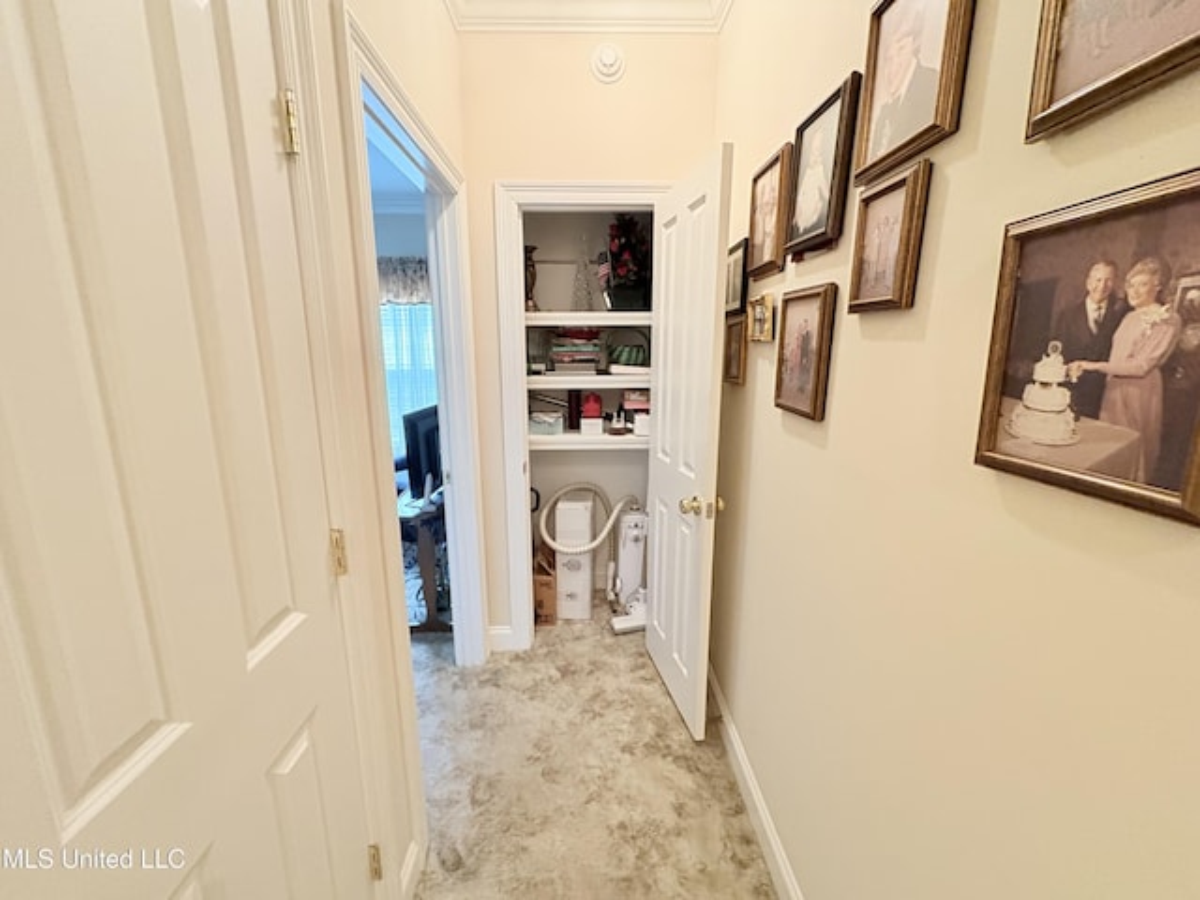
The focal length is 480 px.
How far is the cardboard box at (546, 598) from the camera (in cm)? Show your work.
Edge pixels: (544, 573), (545, 624)
Actual size: about 28.1 cm
Apparent size = sqrt((545 - 544)^2 + (624 - 573)^2) = 51 px
Depth = focal length * actual size / apparent size = 480 * 28.1 / 51 = 264.5 cm
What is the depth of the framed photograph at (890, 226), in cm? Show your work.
Edge pixels: (912, 164), (891, 310)
Actual size: about 26.6 cm
Apparent size = sqrt((912 - 891)^2 + (310 - 164)^2) = 148 px
Depth = focal length * actual size / apparent size = 480 * 26.6 / 148 = 86.3 cm
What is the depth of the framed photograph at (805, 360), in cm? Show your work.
Edge pixels: (814, 285), (800, 417)
Actual size: about 33.3 cm
Apparent size = sqrt((814 - 800)^2 + (417 - 285)^2) = 133 px
Depth = focal length * actual size / apparent size = 480 * 33.3 / 133 = 120.2 cm
